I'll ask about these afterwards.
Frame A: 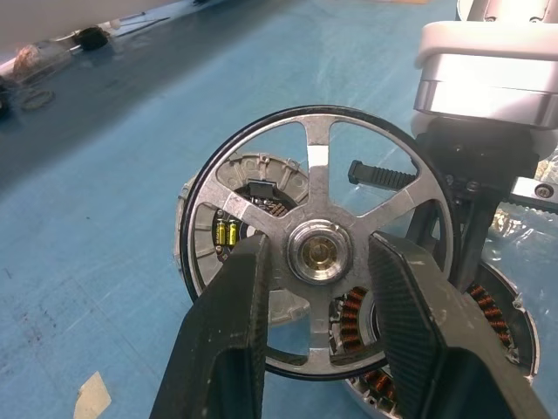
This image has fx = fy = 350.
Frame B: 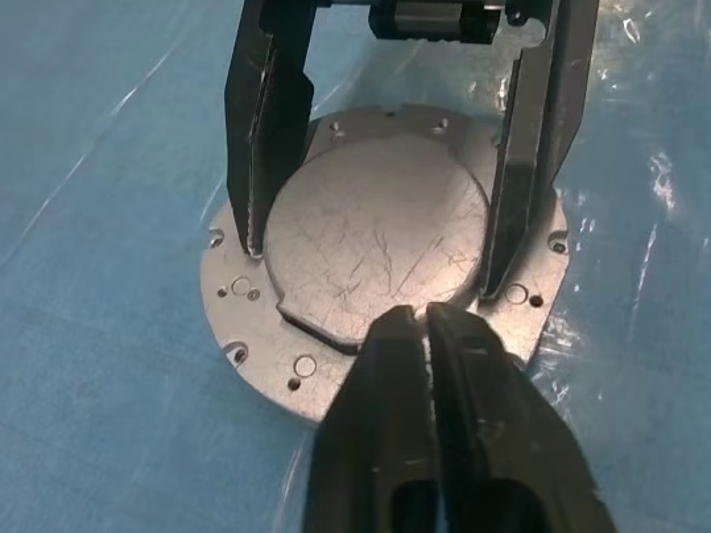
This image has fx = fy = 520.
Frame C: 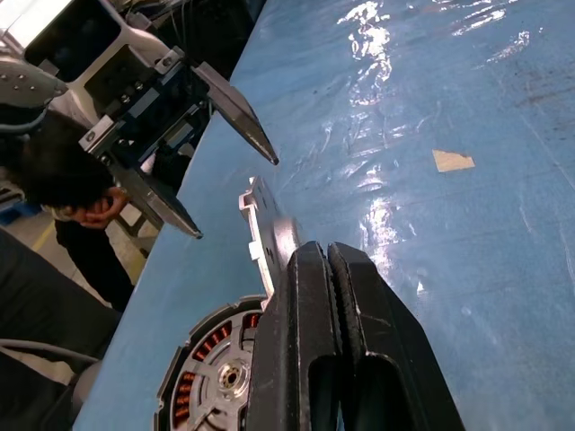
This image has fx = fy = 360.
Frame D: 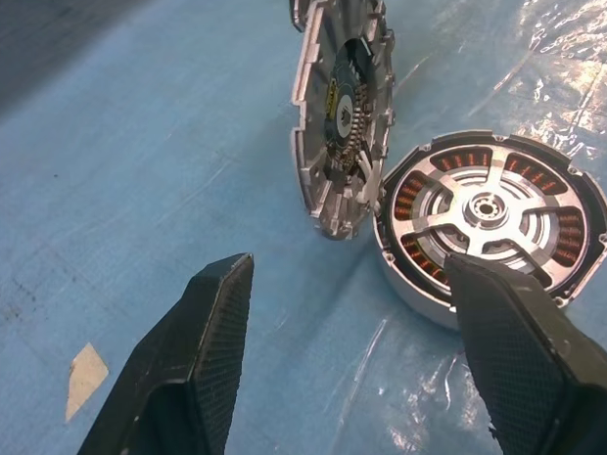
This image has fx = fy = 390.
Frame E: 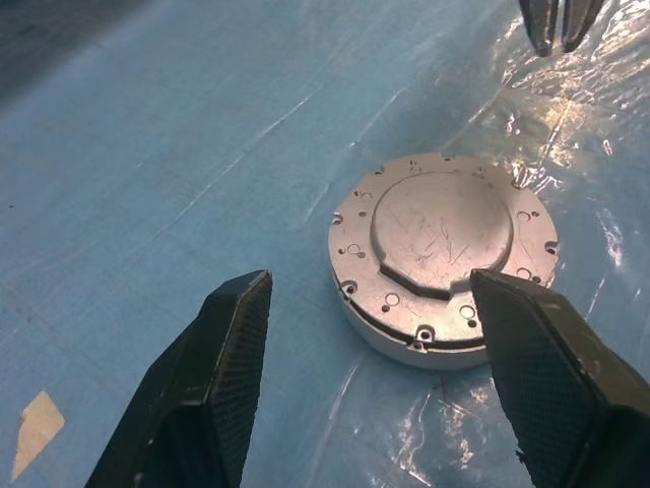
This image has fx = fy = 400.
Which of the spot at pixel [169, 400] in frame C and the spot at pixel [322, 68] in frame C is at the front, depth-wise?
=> The spot at pixel [169, 400] in frame C.
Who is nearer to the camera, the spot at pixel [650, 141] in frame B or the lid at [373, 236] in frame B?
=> The lid at [373, 236] in frame B.
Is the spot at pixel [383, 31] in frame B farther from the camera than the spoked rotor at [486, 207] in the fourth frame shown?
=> Nope.
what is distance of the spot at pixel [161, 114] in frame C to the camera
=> 20.3 centimetres.
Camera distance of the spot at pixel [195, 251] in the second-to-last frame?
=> 22.7 centimetres.
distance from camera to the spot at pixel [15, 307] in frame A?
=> 26.1 centimetres.
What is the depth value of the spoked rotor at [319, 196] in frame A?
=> 9.7 centimetres.
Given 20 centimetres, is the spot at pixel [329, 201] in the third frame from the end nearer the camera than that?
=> Nope.
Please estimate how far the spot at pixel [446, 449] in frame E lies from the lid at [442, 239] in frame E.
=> 8.4 centimetres.
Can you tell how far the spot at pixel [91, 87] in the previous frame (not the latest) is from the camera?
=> 34.9 centimetres.
